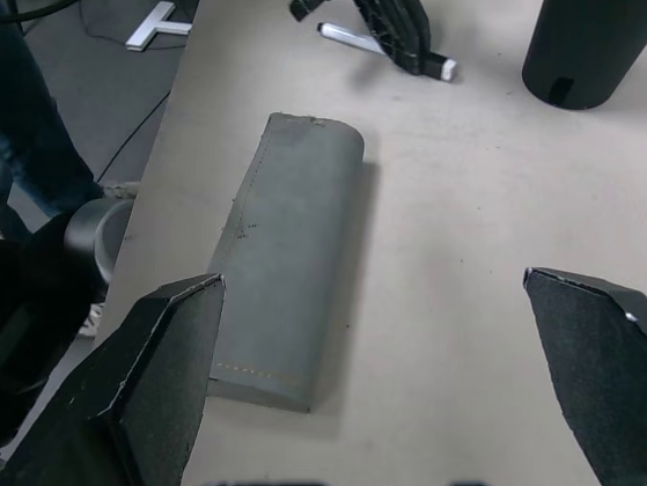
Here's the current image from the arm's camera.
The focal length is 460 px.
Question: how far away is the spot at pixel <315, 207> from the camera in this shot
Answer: 23.5 centimetres

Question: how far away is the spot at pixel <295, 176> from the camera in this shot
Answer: 24.2 centimetres

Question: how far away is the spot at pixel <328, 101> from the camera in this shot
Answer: 30.7 centimetres

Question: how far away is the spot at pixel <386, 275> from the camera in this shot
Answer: 22.8 centimetres

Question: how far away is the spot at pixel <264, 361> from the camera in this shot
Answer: 19.1 centimetres

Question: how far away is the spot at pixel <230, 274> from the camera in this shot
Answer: 20.9 centimetres

